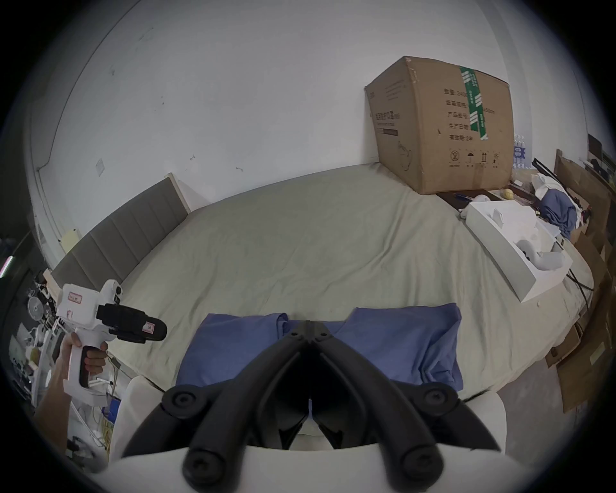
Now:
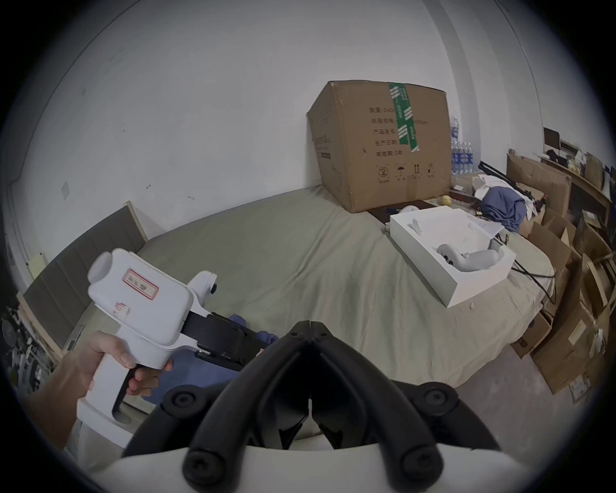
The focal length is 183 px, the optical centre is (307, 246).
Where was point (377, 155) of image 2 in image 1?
[450, 138]
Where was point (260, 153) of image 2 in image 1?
[316, 126]
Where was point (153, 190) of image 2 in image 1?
[198, 162]
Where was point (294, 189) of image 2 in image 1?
[350, 165]
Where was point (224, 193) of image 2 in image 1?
[276, 165]
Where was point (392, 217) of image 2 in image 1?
[470, 204]
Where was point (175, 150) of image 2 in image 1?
[223, 121]
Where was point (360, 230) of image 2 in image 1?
[436, 214]
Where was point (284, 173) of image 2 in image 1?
[340, 148]
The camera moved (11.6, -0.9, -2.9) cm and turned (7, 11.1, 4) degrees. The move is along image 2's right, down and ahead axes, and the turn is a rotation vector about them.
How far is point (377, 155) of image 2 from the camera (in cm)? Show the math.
Same point in image 1: (450, 138)
Lens distortion: too large to triangulate
Depth ≈ 58.3 cm
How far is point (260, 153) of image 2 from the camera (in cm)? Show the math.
Same point in image 1: (316, 126)
Lens distortion: too large to triangulate
Depth ≈ 107.0 cm
